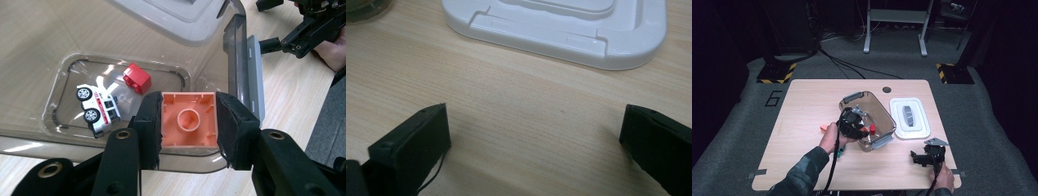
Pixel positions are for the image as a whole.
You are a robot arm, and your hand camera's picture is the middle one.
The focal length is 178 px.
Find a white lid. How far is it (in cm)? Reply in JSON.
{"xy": [558, 28], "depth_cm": 12.5}
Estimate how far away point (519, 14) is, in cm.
13.2
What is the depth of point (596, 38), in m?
0.12
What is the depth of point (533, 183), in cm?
8.7
